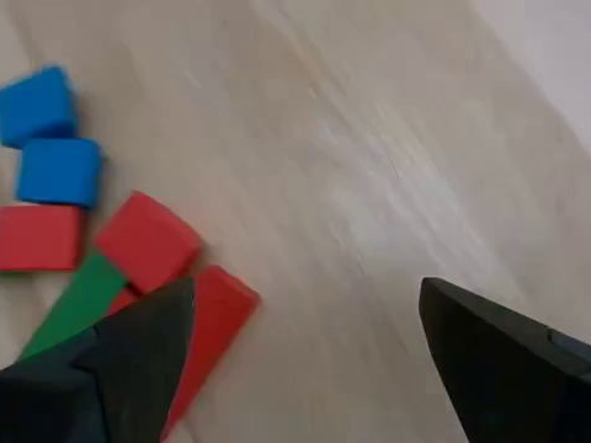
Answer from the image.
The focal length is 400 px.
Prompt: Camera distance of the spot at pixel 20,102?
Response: About 182 millimeters

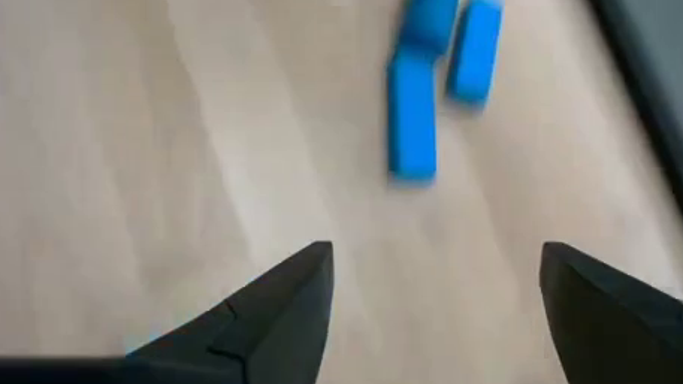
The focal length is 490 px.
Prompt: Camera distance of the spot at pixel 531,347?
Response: About 278 millimeters

